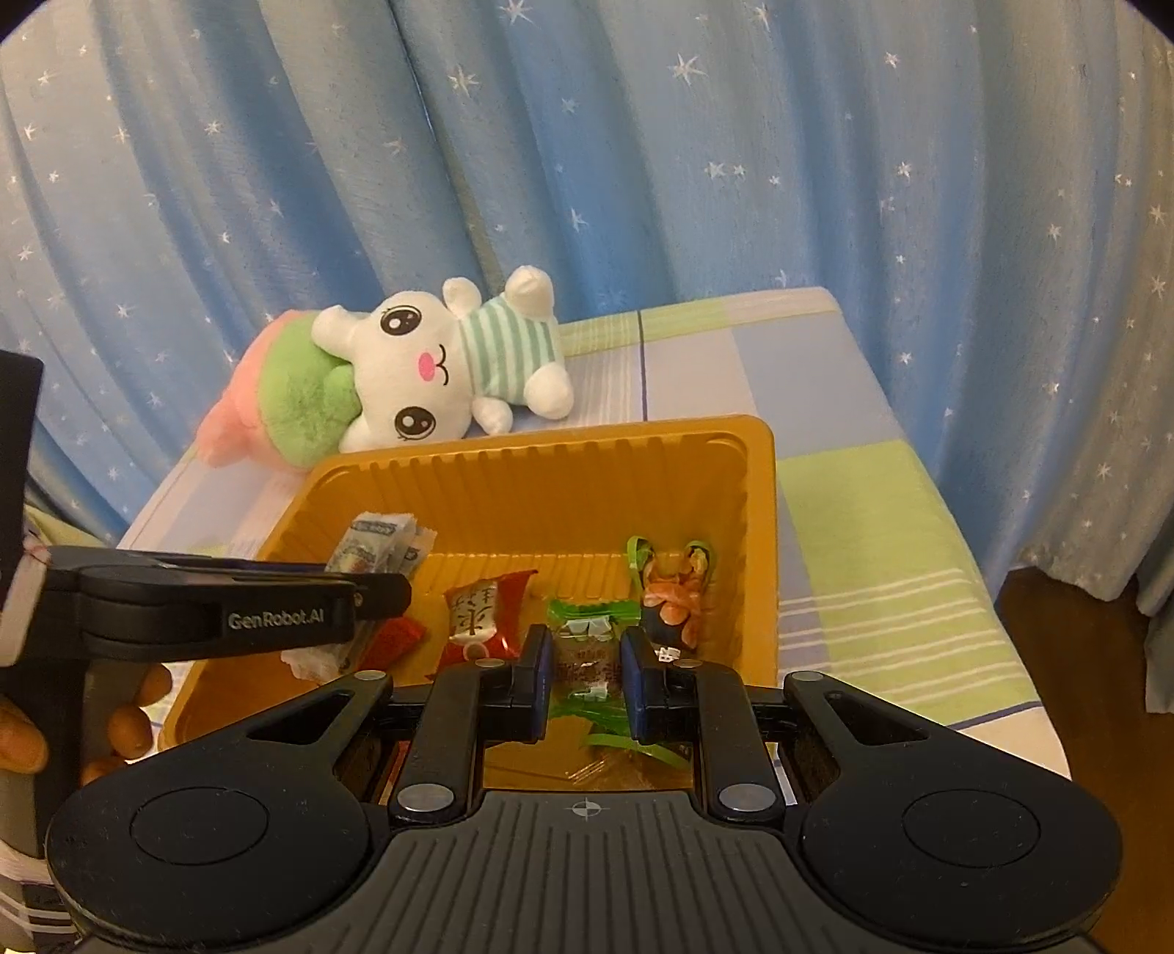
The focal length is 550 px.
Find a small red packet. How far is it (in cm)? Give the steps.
Pixel: (486, 607)
Edges: (449, 616), (519, 624)
Size in pixels = sqrt((519 - 449)^2 + (624 - 616)^2) = 70 px
True size: about 3.4 cm
Distance from the camera = focal length * true size / size in pixels = 550 * 3.4 / 70 = 26.7 cm
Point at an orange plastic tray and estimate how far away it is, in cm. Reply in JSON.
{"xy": [556, 501], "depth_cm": 28.5}
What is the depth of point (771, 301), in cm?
44.7
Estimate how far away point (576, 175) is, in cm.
50.1
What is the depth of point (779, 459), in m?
0.311
